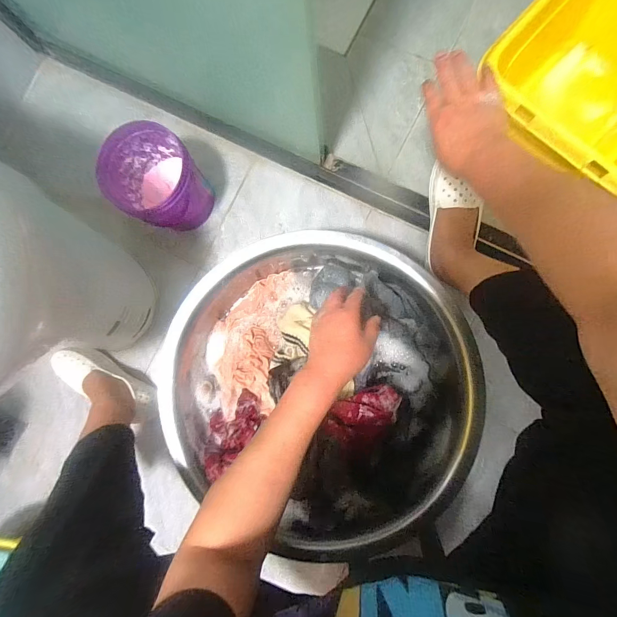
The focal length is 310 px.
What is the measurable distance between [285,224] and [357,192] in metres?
0.177

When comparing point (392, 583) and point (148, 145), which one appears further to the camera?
point (148, 145)

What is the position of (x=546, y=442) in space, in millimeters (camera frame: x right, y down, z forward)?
(267, 151, 350)

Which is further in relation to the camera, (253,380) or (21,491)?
(21,491)

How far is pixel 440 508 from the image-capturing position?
49.6 cm

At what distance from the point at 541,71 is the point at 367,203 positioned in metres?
0.518

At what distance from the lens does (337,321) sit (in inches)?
16.05

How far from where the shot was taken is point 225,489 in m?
0.329

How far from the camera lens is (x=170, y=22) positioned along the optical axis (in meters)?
0.705

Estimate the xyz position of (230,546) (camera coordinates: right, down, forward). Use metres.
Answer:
(-0.073, 0.224, 0.293)

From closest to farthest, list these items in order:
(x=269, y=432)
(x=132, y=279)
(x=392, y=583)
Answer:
(x=392, y=583) < (x=269, y=432) < (x=132, y=279)

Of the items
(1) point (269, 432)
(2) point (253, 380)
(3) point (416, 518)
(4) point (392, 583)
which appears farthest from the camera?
(2) point (253, 380)

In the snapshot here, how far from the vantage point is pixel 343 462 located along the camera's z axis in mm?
515

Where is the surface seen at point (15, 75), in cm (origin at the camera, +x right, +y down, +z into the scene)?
(-78.7, -62.5, 83.5)

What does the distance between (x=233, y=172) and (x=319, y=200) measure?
225mm

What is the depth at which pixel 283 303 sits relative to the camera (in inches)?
25.56

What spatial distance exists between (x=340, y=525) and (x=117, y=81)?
1129mm

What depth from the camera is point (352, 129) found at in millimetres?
726

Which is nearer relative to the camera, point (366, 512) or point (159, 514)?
point (366, 512)

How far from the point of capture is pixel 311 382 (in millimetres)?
365

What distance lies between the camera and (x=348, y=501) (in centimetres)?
54.9

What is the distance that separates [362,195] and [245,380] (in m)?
0.475

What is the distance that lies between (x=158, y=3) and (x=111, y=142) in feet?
1.176
